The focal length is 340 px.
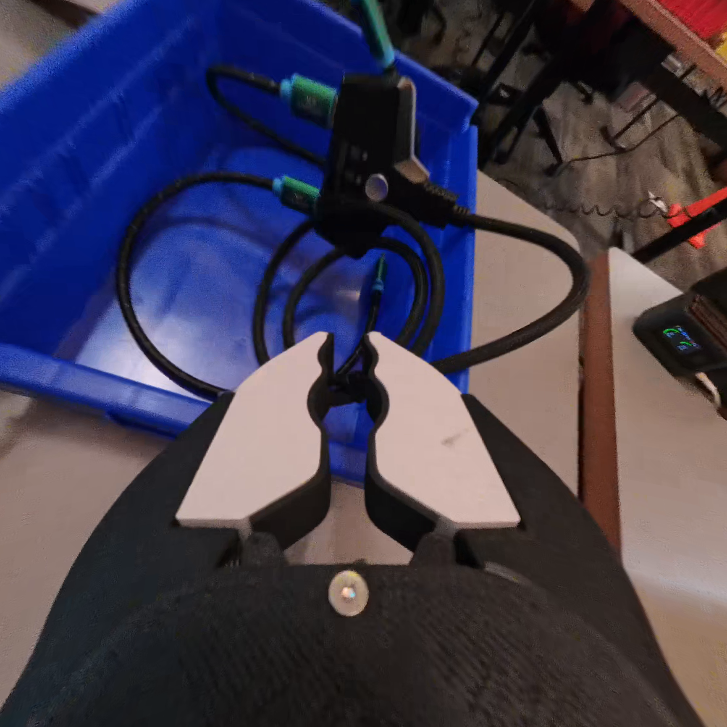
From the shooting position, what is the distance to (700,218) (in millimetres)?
1633

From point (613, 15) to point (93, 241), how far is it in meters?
1.66

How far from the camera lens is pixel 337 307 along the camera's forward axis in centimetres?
26.8

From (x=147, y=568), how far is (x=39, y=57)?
0.39 m

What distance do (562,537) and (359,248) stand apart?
0.648ft

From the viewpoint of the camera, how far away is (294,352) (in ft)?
0.36

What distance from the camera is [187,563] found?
5.6 centimetres

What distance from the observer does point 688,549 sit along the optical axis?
0.30m

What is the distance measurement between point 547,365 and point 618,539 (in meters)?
0.15

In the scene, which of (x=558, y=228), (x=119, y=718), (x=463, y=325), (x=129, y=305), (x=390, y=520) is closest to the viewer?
(x=119, y=718)

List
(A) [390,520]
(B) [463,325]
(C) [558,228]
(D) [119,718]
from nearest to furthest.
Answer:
(D) [119,718]
(A) [390,520]
(B) [463,325]
(C) [558,228]

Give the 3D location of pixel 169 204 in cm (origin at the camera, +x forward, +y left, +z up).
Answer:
(24.2, 14.5, 11.9)

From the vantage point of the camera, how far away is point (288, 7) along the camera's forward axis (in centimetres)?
22.8

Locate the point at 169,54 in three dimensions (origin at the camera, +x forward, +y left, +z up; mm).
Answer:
(196, 118, 187)

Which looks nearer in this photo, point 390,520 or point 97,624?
point 97,624

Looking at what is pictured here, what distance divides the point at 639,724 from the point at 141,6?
0.30 meters

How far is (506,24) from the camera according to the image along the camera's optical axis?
245.5 cm

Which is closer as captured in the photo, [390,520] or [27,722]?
[27,722]

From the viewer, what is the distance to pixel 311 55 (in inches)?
9.73

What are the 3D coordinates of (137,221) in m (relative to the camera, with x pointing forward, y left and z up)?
(0.210, 0.147, 0.092)

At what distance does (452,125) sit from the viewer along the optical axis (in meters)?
0.27

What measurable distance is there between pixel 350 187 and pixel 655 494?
35.9 centimetres
